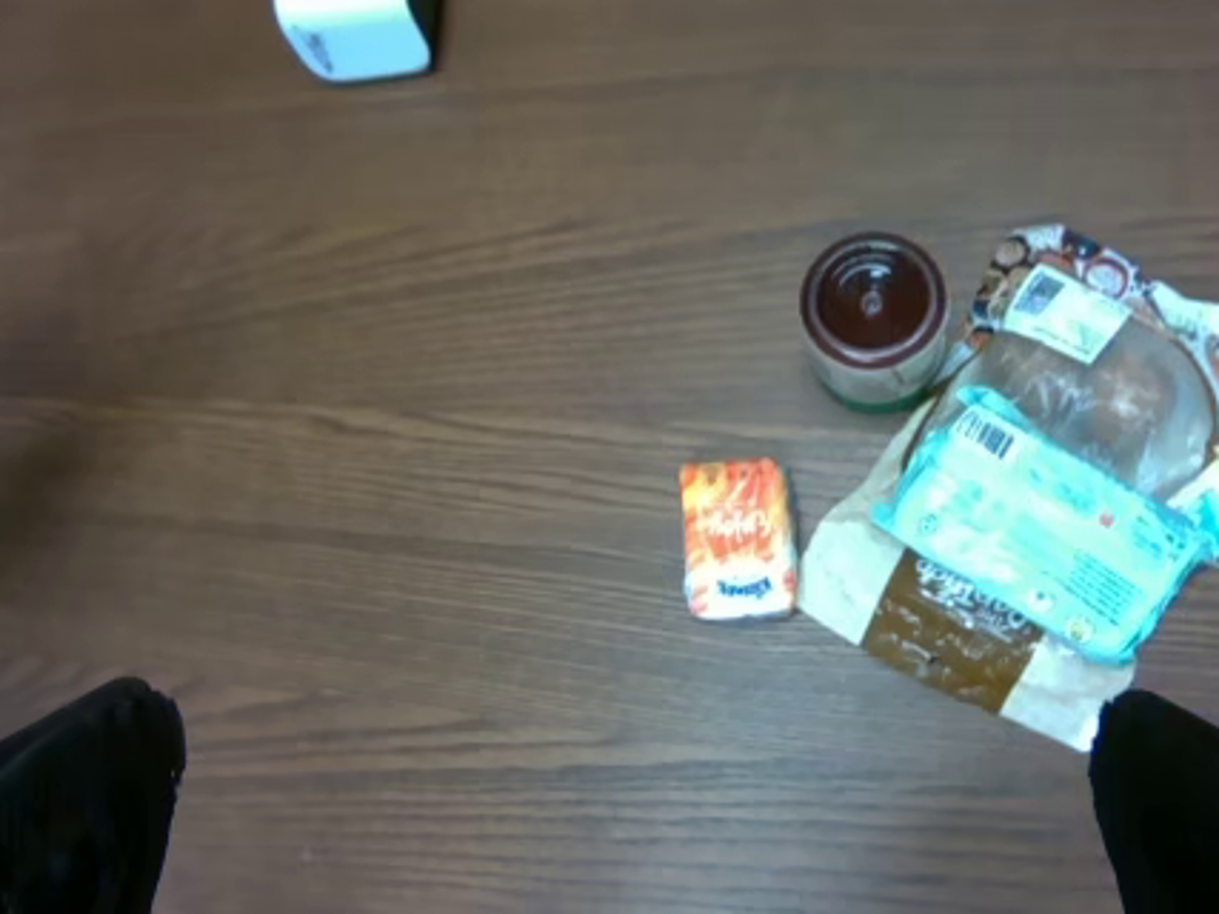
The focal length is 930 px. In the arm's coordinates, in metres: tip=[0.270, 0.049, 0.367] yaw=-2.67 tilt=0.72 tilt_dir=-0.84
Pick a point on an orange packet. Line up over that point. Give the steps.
Orange packet: at (735, 489)
Going straight down, the gripper lands at: (831, 668)
Offset right in the picture ≈ -0.042 m
Offset up in the picture ≈ 0.084 m
Picture right, in the arm's axes = (cos(yaw), sin(yaw)) = (cos(-2.67), sin(-2.67)) = (-0.891, -0.454)
Picture up, in the arm's axes = (-sin(yaw), cos(yaw)) = (0.454, -0.891)
Move = offset right × picture right + offset up × picture up = -0.042 × (-0.891, -0.454) + 0.084 × (0.454, -0.891) = (0.076, -0.056) m
New position = tip + move = (0.270, 0.049) + (0.076, -0.056) = (0.346, -0.007) m
Distance to move = √(0.076² + (-0.056)²) = 0.094 m
Already lined up (within 0.02 m)? 0.094 ≥ 0.02, so no
